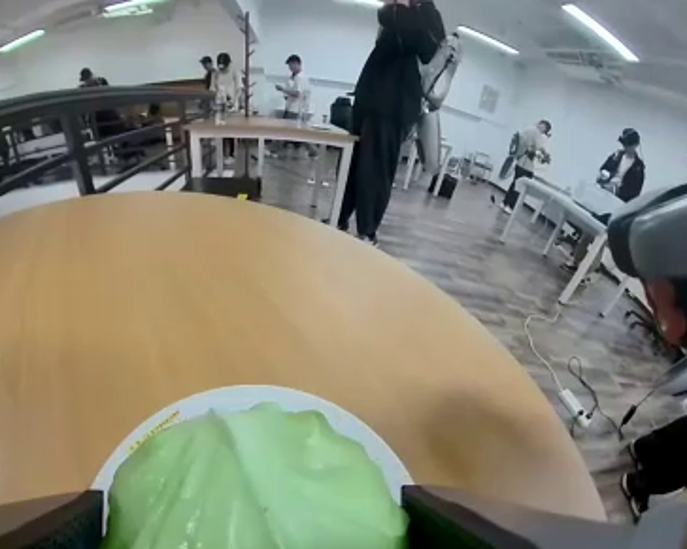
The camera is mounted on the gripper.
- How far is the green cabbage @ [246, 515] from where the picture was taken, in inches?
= 1.9
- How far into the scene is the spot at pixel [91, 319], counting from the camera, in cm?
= 15.5
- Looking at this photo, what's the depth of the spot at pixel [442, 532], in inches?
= 2.6
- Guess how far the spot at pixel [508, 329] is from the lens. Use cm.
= 185.2
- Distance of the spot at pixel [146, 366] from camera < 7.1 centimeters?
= no
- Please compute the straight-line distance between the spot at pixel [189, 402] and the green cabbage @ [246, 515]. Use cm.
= 9.1
